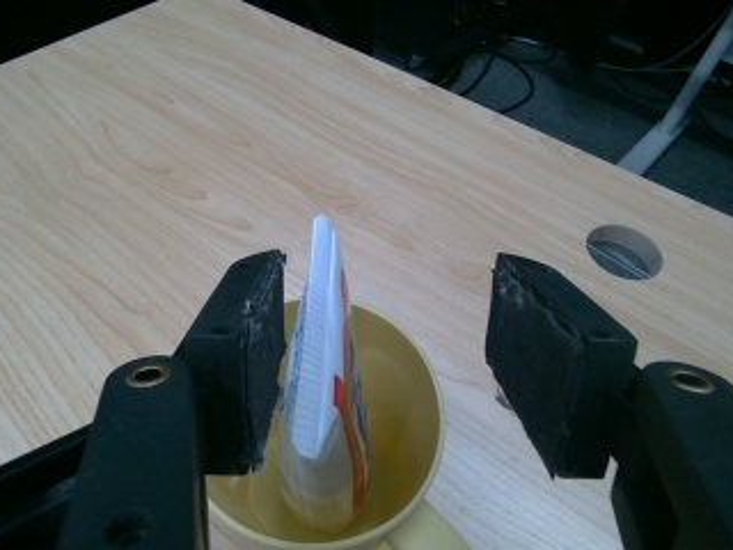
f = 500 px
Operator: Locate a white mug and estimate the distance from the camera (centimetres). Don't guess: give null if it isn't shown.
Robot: null
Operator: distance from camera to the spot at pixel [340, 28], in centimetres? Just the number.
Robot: 150.5
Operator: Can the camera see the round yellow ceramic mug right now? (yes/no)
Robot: yes
